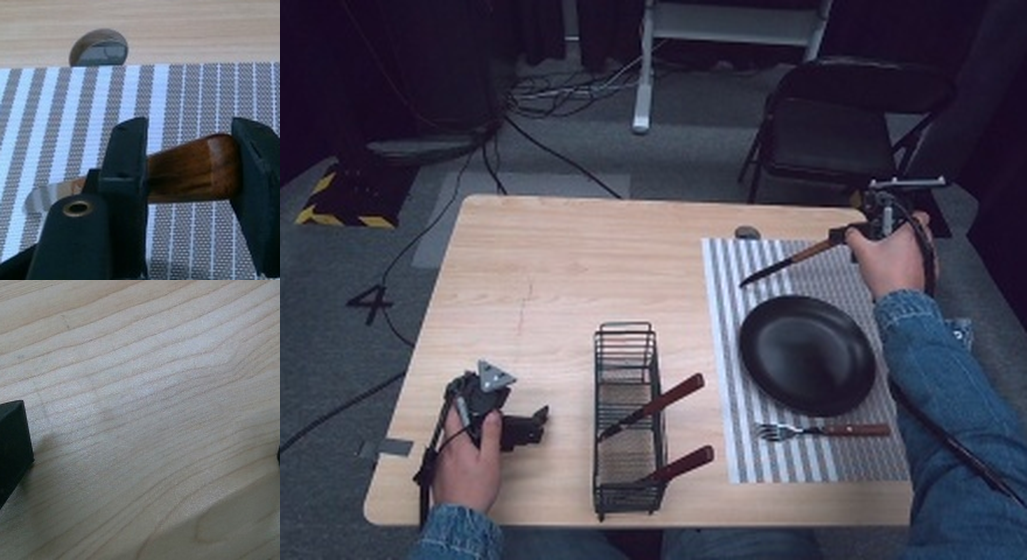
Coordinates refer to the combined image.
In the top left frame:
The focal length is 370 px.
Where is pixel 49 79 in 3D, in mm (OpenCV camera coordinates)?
(-73, -49, 296)

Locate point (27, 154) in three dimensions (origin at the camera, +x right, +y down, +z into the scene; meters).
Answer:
(-0.083, 0.011, 0.276)

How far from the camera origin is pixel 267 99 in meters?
0.247

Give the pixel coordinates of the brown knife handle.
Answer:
(198, 163)

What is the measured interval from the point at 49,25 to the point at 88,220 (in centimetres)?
28.5

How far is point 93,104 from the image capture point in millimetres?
278

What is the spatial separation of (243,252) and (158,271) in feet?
0.173

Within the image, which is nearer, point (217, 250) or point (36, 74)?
point (217, 250)

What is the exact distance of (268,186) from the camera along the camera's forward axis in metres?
0.073

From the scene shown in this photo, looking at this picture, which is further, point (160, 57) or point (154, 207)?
point (160, 57)

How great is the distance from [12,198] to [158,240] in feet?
0.359

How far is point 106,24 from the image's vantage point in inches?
11.97

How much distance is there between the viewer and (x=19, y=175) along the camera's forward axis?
27.1cm

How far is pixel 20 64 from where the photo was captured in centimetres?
31.0

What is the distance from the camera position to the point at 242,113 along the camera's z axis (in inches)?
9.76

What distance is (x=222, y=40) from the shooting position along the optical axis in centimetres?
27.2

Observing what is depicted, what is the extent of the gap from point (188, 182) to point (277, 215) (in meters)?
0.027

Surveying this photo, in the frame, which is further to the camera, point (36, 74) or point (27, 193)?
point (36, 74)
